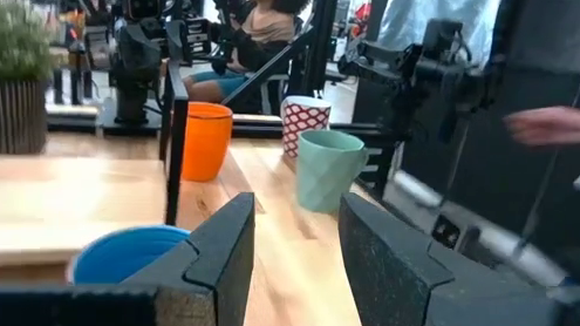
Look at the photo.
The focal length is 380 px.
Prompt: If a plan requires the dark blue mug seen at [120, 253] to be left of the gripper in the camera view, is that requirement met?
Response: Yes

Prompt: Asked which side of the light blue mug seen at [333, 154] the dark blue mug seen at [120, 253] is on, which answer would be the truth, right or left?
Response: Left

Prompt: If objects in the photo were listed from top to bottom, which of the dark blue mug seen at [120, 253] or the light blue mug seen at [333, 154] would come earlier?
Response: The light blue mug

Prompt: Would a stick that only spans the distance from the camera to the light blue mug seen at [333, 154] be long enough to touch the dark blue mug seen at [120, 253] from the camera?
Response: Yes

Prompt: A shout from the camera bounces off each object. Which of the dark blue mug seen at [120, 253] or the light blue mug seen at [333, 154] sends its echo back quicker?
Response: The dark blue mug

